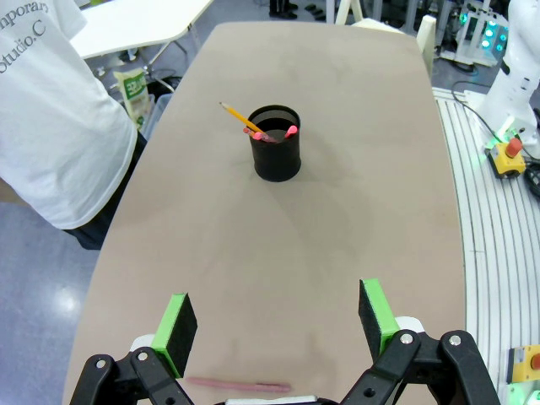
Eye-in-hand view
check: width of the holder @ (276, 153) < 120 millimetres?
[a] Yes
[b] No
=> a
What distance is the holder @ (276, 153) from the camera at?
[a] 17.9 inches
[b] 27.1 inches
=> a
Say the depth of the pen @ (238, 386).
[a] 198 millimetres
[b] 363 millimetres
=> b
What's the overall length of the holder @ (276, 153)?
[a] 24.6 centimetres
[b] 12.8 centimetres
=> b
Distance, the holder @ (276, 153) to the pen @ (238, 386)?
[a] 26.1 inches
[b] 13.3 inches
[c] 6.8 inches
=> b
